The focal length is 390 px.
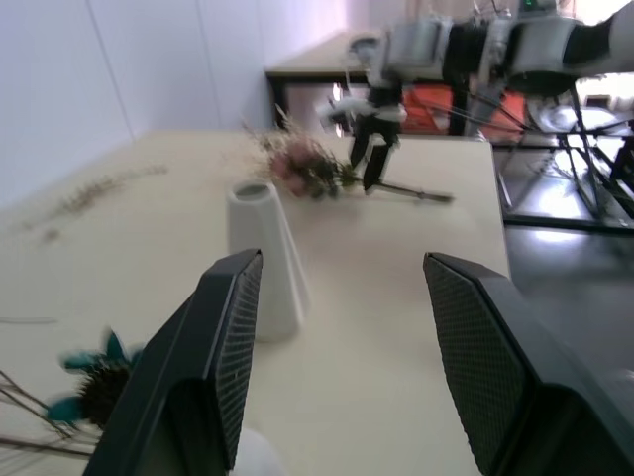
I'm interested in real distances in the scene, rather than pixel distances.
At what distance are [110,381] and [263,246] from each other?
0.173 metres

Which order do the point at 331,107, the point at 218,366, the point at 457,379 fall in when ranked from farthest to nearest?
the point at 331,107
the point at 457,379
the point at 218,366

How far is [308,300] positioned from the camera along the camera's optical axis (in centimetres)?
37.6

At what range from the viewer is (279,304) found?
34.2cm

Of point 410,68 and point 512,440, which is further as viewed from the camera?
point 410,68

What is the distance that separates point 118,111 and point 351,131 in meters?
0.631

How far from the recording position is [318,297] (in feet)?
1.352

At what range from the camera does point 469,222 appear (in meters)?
0.509

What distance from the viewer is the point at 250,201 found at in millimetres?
306

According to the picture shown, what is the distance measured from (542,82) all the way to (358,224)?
0.844 feet

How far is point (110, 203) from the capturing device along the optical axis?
0.653 m

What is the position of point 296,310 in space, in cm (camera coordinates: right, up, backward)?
(-1.9, -6.5, -35.3)

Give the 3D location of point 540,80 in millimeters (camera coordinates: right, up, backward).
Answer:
(226, 160, -399)

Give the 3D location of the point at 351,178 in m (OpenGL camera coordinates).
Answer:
(0.048, 0.087, -0.578)

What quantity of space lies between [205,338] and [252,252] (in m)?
0.038

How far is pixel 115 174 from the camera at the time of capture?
76.9 centimetres

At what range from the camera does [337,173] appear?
0.576m

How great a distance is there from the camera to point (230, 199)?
308mm

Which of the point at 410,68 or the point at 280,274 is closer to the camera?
the point at 280,274

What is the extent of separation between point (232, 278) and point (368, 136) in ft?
1.562

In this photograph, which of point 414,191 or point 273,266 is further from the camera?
point 414,191

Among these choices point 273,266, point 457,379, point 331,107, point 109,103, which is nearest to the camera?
point 457,379

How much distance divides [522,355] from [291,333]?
0.307 metres
